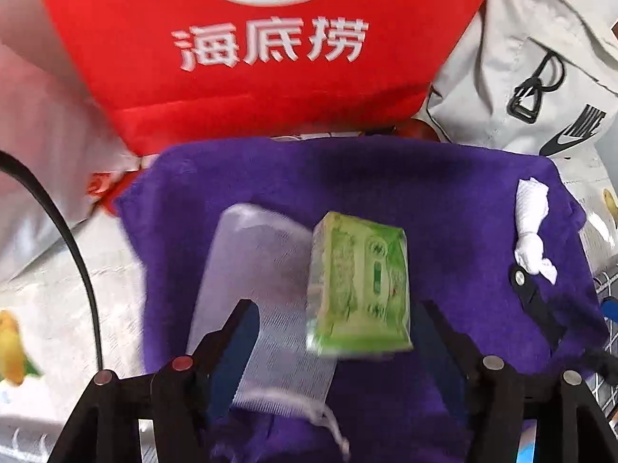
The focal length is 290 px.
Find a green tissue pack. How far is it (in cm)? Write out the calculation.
Location: (362, 285)
Edges: (360, 218), (360, 357)
Apparent size = 357 - 218 = 139 px
Physical size ≈ 7.4 cm
Distance = focal length × physical size / apparent size = 290 × 7.4 / 139 = 15.4 cm
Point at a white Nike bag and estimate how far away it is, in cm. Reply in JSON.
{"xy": [547, 62], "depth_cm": 15.2}
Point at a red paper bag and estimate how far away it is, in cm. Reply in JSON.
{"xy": [265, 10], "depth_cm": 10.1}
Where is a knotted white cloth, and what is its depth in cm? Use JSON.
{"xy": [533, 223], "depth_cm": 21.0}
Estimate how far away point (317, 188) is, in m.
0.182
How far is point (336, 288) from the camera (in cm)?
14.3
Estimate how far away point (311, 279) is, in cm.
15.7
